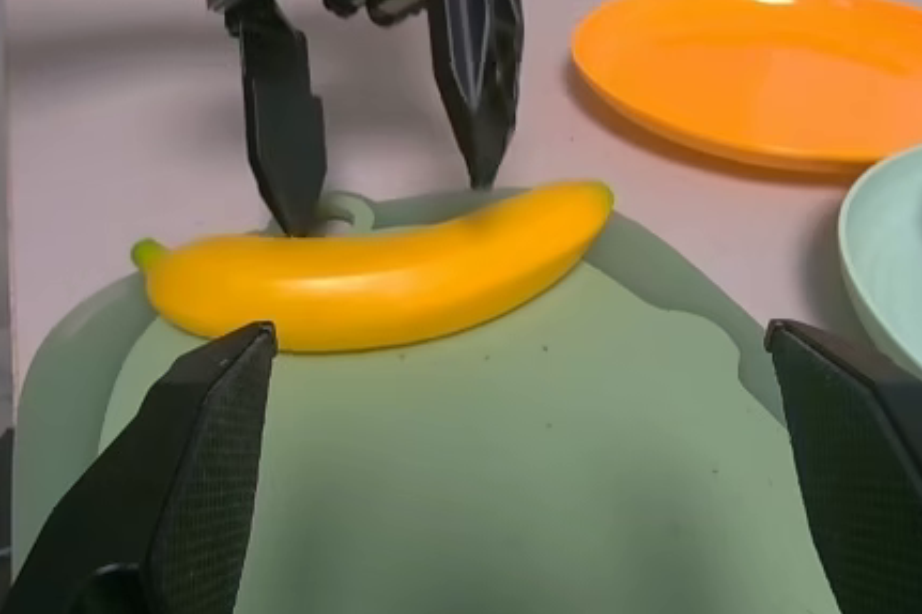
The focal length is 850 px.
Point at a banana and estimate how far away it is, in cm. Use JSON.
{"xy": [413, 285], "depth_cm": 24.8}
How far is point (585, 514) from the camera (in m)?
0.21
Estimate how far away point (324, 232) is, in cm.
30.0
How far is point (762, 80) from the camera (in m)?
0.38
